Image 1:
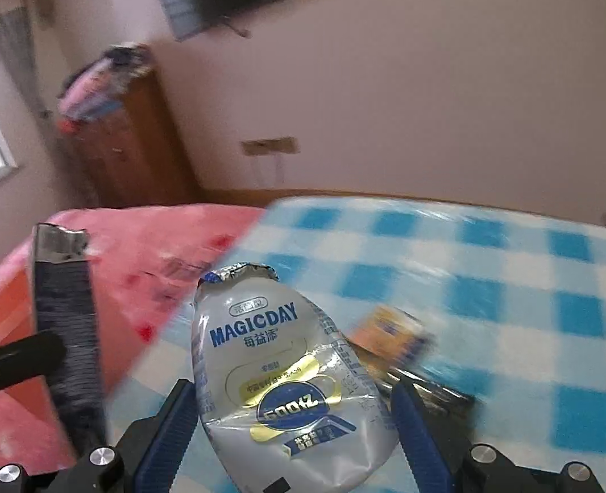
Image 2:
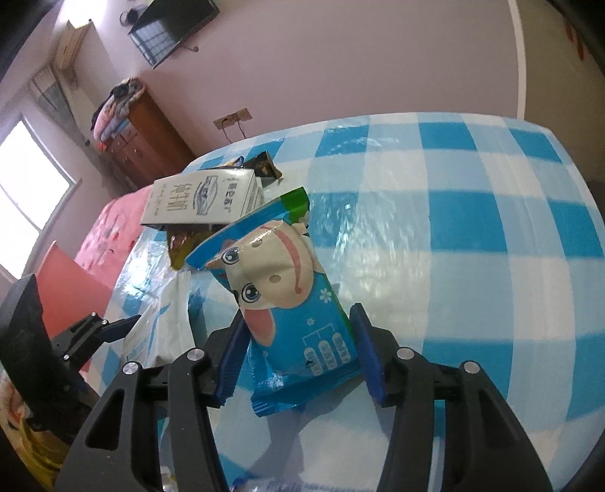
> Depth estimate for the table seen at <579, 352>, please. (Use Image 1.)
Around 22.5 cm.
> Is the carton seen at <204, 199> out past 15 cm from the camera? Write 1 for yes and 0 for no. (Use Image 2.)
1
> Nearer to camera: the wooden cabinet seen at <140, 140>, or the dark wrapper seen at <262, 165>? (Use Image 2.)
The closer one is the dark wrapper.
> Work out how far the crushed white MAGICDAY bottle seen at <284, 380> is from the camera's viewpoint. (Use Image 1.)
10.3 cm.
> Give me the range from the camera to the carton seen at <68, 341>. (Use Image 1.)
It's 13.9 cm away.
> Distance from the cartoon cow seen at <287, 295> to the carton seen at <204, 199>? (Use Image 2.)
That's roughly 13.4 cm.
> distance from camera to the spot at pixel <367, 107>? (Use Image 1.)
Around 138.7 cm.
